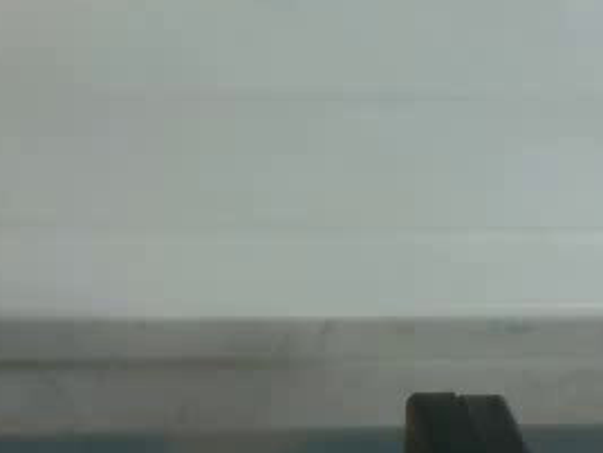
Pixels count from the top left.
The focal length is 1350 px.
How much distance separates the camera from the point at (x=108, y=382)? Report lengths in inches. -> approximately 11.0 in
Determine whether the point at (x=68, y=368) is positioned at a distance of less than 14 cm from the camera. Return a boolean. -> false
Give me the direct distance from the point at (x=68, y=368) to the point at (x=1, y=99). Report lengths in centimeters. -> approximately 6.0 cm
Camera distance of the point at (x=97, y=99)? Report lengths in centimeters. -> approximately 29.0 cm
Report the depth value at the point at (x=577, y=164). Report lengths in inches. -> approximately 12.0 in
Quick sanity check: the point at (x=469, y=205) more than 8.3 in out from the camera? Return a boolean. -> true
